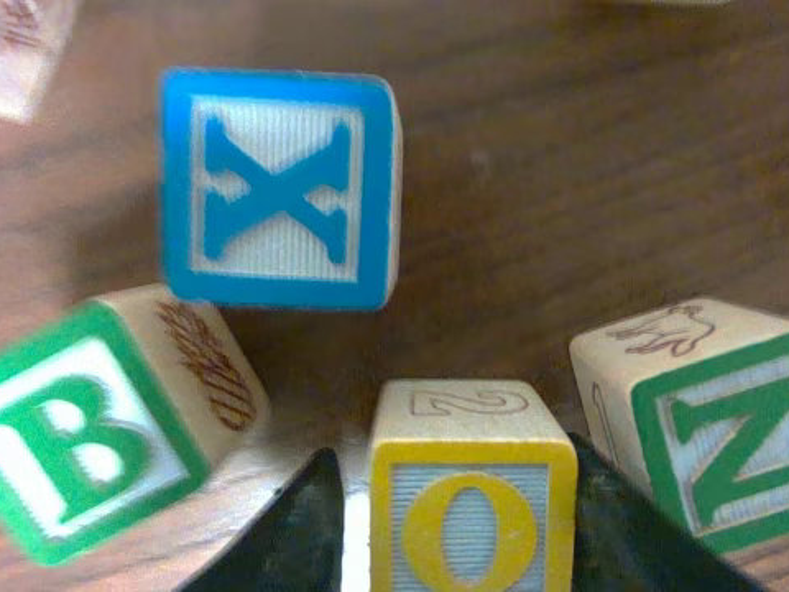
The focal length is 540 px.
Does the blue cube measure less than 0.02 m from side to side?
no
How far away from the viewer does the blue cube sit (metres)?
0.069 m
